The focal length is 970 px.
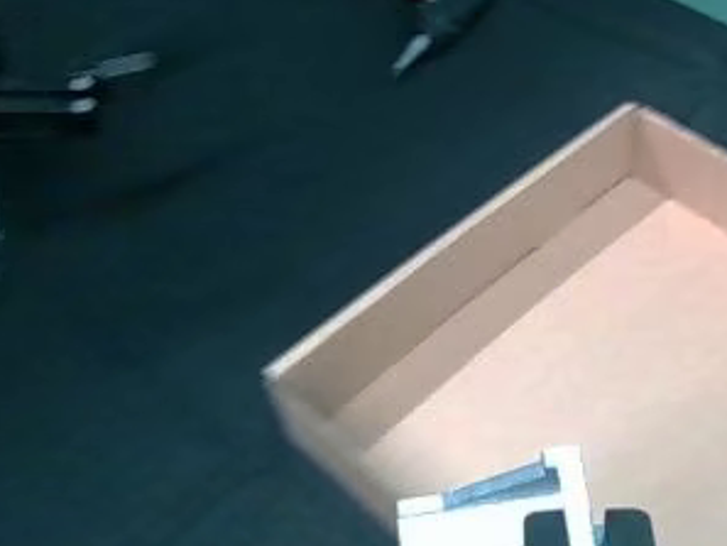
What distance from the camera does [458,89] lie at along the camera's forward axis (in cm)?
49.6

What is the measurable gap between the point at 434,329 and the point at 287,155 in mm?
135

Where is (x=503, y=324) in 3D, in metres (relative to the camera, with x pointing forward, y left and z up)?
(0.388, -0.057, -0.021)

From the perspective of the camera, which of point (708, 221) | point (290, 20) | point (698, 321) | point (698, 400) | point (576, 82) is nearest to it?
point (698, 400)

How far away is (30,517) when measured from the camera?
0.363 metres

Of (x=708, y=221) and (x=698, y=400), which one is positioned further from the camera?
(x=708, y=221)

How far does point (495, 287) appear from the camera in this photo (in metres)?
0.401

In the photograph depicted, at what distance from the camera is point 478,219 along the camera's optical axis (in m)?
0.378

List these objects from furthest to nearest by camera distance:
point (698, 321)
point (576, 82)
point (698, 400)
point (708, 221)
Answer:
1. point (576, 82)
2. point (708, 221)
3. point (698, 321)
4. point (698, 400)

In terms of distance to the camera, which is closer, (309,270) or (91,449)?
(91,449)

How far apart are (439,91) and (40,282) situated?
209 mm

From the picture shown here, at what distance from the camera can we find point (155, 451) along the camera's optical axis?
37.4 cm

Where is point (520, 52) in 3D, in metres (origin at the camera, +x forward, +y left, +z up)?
(0.511, -0.085, 0.119)

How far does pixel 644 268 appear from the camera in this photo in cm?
39.9

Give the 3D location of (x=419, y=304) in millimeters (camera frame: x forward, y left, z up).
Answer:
(377, -23, -12)

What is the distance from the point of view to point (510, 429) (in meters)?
0.356

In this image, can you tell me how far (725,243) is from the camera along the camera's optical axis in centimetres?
40.2

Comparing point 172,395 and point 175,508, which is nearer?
point 175,508

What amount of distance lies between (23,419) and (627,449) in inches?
8.98

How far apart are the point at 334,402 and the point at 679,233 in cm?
16.7

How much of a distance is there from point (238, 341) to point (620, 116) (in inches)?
7.37

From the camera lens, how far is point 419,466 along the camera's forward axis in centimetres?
35.2

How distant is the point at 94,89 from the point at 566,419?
21.6cm
